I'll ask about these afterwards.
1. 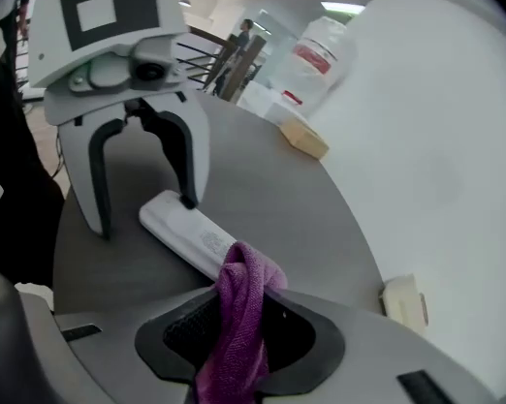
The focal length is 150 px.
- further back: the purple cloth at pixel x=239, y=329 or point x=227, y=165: Point x=227, y=165.
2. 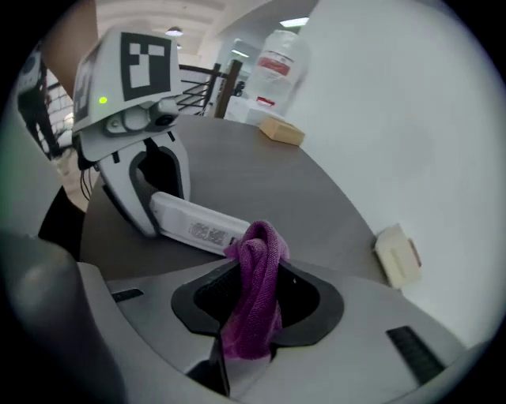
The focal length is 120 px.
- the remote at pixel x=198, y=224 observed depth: 12.3 centimeters.
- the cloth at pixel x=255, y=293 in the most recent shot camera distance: 7.6 centimeters.
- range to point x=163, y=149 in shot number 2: 10.8 centimeters.
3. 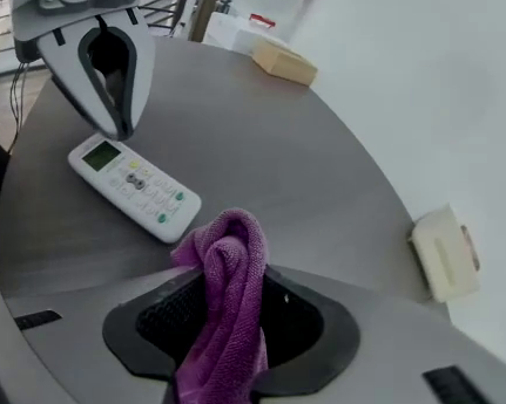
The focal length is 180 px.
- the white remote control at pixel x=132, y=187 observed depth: 13.1 centimeters.
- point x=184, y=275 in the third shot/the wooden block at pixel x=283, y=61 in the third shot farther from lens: The wooden block at pixel x=283, y=61 in the third shot.
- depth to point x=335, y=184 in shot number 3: 32.3 centimeters.
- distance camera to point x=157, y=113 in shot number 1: 8.9 centimeters.
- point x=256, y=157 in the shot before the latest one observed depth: 34.7 centimeters.
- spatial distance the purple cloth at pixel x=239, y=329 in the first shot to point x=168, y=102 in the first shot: 16.6 centimeters.
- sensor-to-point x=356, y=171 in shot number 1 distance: 58.2 centimeters.
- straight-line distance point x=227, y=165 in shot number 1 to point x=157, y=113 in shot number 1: 16.6 centimeters.
